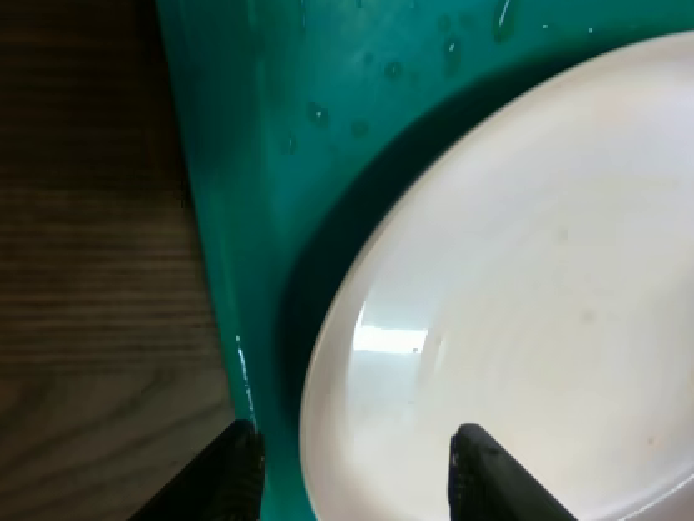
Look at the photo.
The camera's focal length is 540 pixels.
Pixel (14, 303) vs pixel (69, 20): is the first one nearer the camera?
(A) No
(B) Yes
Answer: A
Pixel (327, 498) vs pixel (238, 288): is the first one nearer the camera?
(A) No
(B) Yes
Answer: A
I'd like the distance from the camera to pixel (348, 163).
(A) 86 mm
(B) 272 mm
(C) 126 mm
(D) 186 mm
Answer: C
